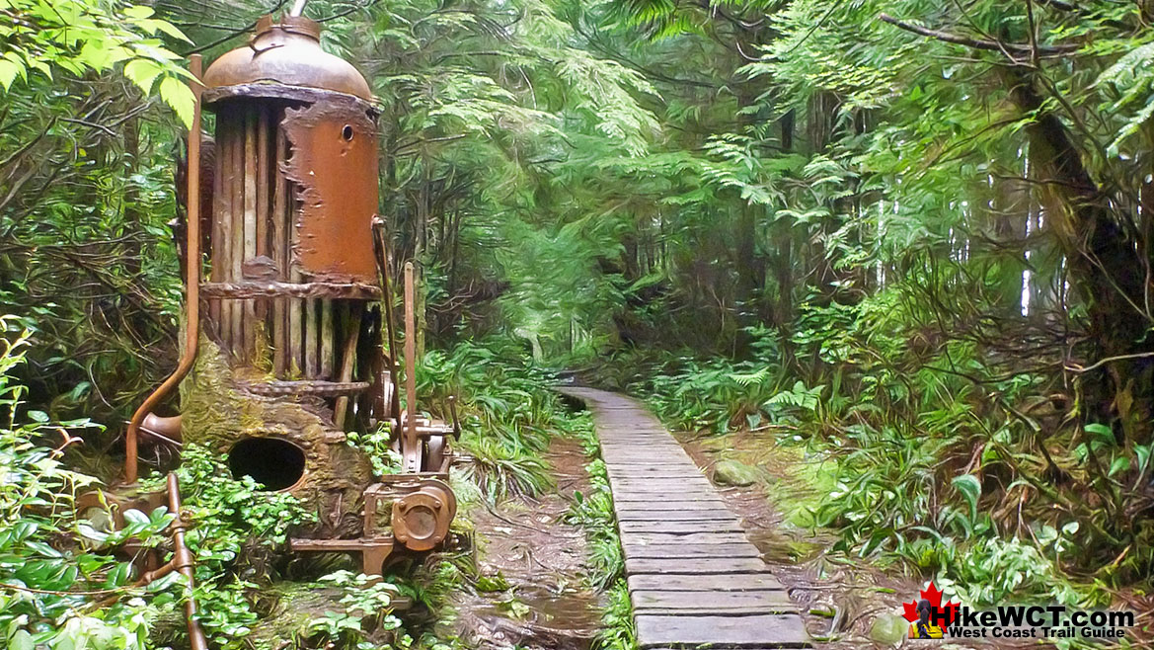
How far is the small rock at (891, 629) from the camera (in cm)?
416.8
